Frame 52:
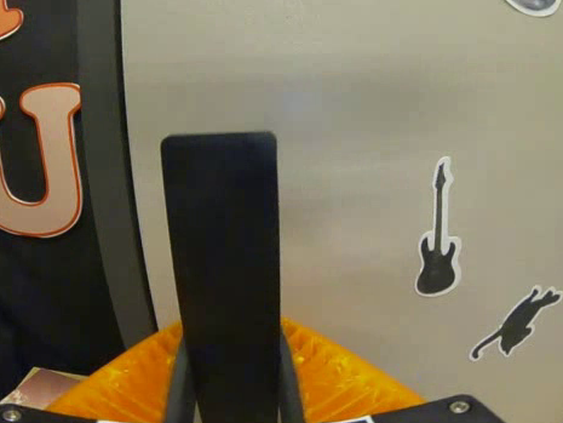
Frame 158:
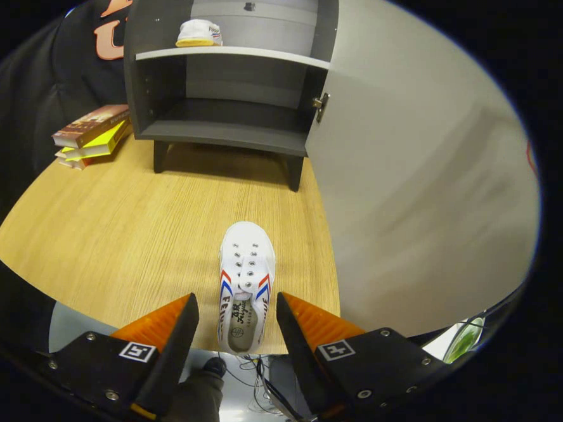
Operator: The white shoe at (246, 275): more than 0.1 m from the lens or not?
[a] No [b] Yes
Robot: [b] Yes
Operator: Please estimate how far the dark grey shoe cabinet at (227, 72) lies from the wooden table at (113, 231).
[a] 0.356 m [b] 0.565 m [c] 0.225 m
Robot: [b] 0.565 m
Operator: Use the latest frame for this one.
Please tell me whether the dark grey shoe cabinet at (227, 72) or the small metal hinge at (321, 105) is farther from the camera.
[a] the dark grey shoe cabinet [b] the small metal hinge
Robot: [a] the dark grey shoe cabinet
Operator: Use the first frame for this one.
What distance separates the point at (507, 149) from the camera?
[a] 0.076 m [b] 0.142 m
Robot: [b] 0.142 m
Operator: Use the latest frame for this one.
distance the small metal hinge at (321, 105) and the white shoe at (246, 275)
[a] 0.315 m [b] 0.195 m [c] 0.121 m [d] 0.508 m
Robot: [a] 0.315 m
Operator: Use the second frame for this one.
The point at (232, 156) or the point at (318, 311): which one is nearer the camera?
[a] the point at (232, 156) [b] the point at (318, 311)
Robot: [b] the point at (318, 311)
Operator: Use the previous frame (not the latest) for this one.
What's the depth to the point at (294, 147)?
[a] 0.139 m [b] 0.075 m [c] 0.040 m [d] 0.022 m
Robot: [a] 0.139 m
